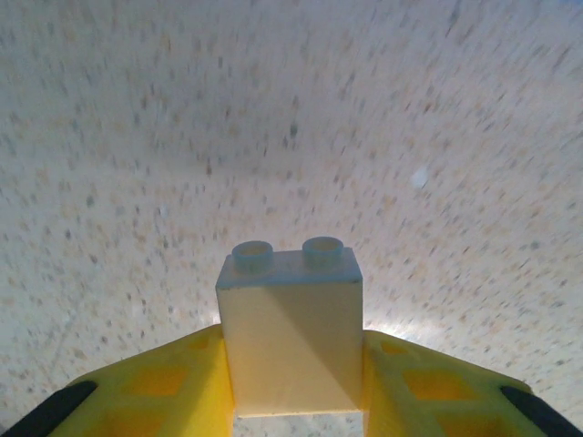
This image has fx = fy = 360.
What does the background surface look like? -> It is a light, slightly shiny surface with many small brown and grey speckles.
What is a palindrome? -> A palindrome is a word or phrase that reads the same forwards and backwards, such as "level".
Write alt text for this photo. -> A pale toy brick with two studs on top sits between yellow gripper fingers above a speckled surface.
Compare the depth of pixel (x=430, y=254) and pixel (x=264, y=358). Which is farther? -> pixel (x=430, y=254)
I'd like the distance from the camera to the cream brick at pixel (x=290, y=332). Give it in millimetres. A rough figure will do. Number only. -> 83
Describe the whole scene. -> A pale toy brick with two round studs is between two yellow gripper fingers with dark tips. Behind it is a light surface covered in small brown and grey speckles, with a bright patch of reflected light near the gripper.
